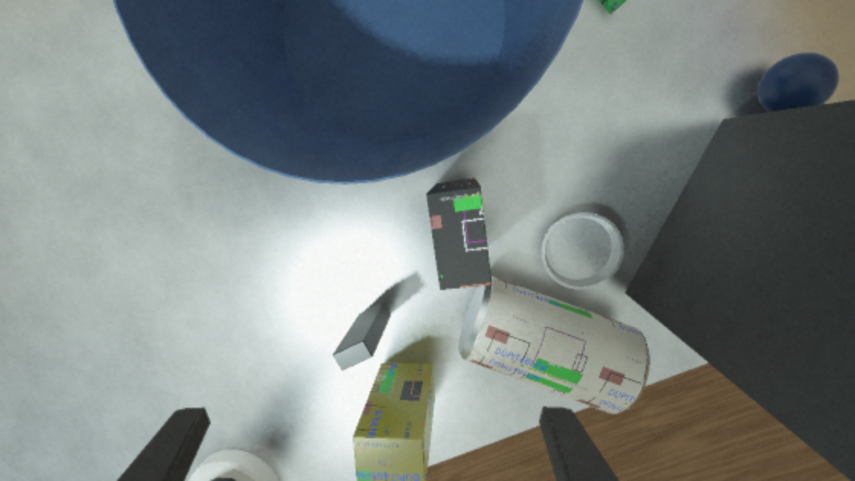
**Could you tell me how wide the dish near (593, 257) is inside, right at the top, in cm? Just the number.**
5.5

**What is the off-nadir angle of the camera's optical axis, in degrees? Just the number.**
12

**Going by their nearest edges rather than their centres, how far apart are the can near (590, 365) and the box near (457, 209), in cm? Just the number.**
1.5

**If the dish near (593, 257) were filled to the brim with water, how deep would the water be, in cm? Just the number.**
1.1

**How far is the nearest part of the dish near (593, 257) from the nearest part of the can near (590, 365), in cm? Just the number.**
1.2

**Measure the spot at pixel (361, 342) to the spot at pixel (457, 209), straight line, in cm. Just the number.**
11.3

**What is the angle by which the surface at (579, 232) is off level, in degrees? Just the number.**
0

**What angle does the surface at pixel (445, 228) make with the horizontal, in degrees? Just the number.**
0

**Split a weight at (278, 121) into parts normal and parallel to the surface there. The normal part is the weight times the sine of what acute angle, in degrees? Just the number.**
11

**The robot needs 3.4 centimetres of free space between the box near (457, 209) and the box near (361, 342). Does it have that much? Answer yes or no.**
Yes.

